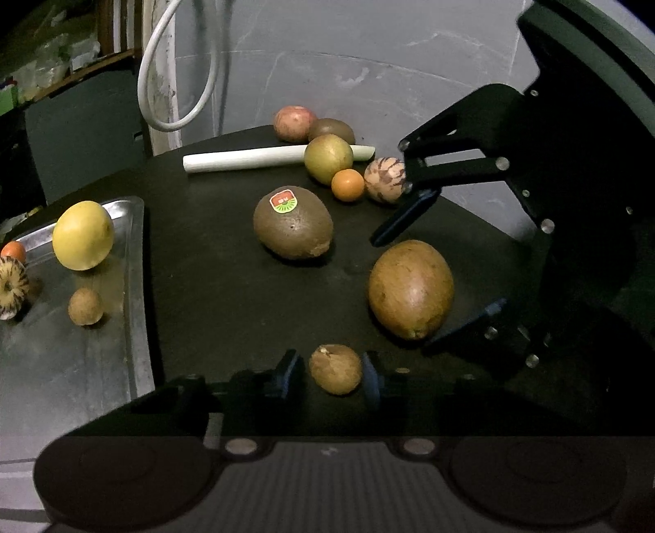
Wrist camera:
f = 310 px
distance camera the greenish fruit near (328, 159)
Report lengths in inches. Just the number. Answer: 11.9
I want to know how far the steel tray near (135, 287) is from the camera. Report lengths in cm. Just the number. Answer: 18.4
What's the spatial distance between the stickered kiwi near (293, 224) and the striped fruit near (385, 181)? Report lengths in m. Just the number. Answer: 0.123
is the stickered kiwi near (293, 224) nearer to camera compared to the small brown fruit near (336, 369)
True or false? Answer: False
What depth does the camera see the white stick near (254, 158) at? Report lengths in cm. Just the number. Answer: 33.6
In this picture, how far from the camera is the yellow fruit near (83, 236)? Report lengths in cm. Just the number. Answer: 17.5
